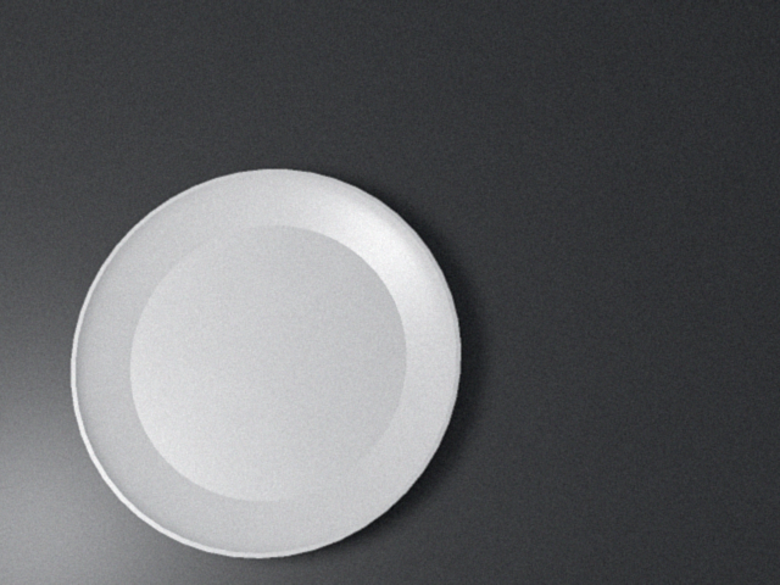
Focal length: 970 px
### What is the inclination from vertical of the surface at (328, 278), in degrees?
90°

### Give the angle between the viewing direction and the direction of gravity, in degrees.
16°

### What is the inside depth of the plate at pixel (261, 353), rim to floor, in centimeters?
1.3 centimetres

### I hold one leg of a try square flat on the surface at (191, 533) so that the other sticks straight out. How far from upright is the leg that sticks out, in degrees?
33°

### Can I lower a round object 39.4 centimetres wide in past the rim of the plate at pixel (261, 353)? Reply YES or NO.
NO

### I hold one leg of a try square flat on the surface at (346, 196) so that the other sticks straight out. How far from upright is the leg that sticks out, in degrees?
33°

